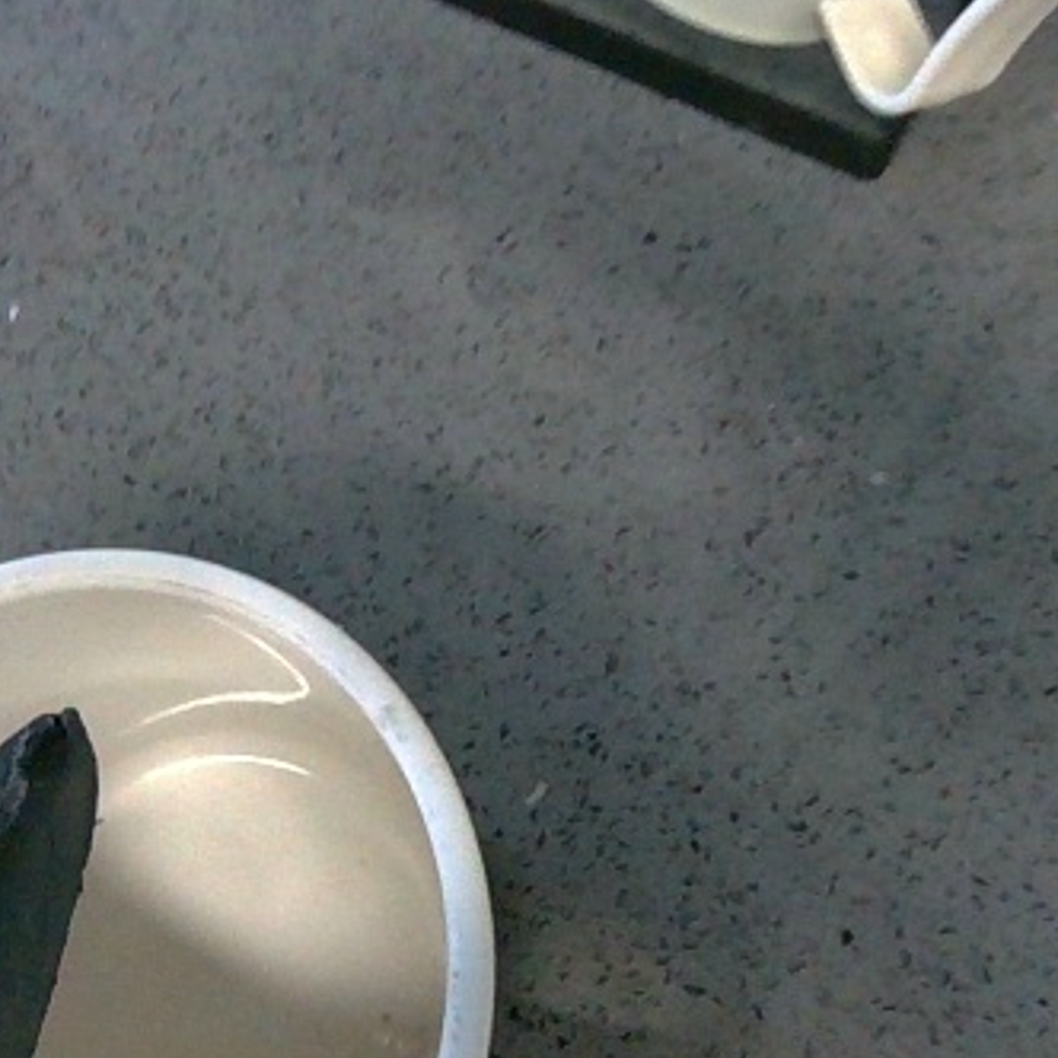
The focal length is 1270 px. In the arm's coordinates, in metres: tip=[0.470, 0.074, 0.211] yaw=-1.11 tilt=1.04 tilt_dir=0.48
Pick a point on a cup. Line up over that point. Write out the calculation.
Cup: at (243, 884)
Spot straight below the gripper: (535, 973)
Offset right in the picture ≈ -0.051 m
Offset up in the picture ≈ 0.014 m
Picture right, in the arm's axes = (cos(yaw), sin(yaw)) = (cos(-1.11), sin(-1.11)) = (0.445, -0.896)
Picture up, in the arm's axes = (-sin(yaw), cos(yaw)) = (0.896, 0.445)
Move = offset right * picture right + offset up * picture up = -0.051 * (0.445, -0.896) + 0.014 * (0.896, 0.445) = (-0.010, 0.052) m
Goal = tip + move = (0.470, 0.074) + (-0.010, 0.052) = (0.460, 0.126) m
Length of the move = sqrt((-0.010)^2 + 0.052^2) = 0.053 m
Already lined up (within 0.02 m)? 0.053 >= 0.02, so no
